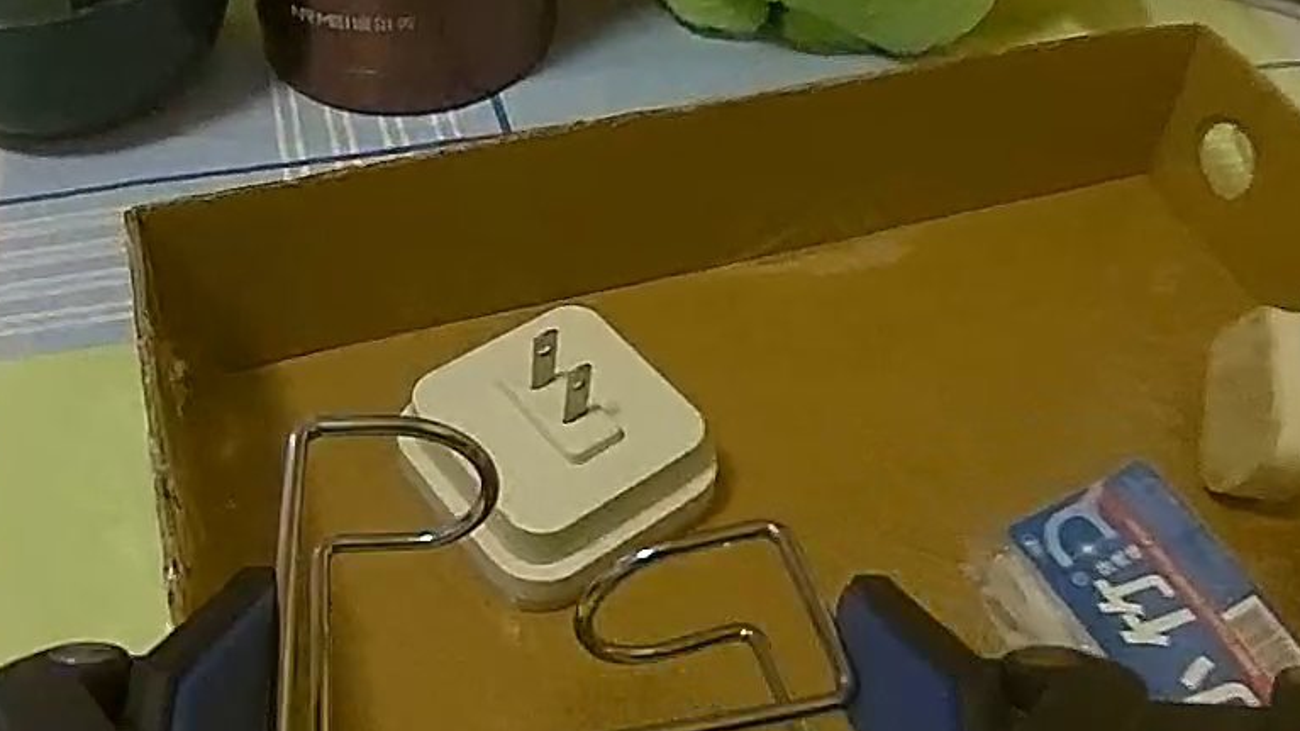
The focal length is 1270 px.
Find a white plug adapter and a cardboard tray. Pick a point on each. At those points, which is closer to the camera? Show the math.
White plug adapter: at (560, 467), depth ≈ 28.5 cm
Cardboard tray: at (775, 180), depth ≈ 35.6 cm
Depths: 28.5 < 35.6
Closer: white plug adapter
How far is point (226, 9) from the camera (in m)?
0.432
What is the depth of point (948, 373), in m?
0.346
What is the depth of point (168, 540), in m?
0.225
